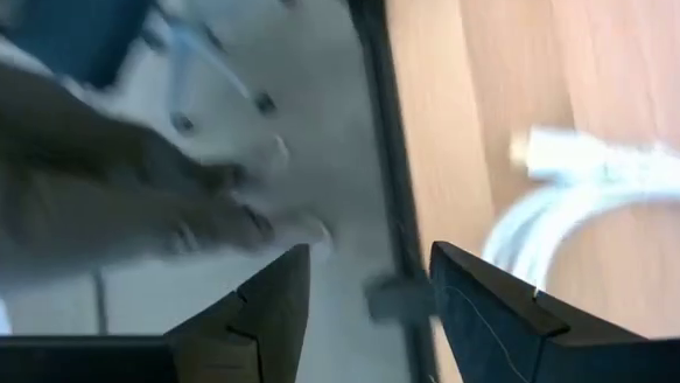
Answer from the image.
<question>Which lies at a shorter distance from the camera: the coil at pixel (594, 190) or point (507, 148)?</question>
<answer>The coil at pixel (594, 190).</answer>
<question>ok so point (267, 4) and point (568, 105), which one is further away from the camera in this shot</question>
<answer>Point (267, 4).</answer>
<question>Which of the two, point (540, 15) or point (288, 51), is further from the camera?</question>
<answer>Point (288, 51).</answer>
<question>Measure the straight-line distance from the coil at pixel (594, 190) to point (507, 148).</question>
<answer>Around 4.7 centimetres.</answer>
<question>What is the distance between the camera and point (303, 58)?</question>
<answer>Around 104.5 centimetres.</answer>
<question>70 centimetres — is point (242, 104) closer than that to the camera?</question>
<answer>No.</answer>
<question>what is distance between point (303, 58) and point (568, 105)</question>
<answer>Around 93.5 centimetres.</answer>
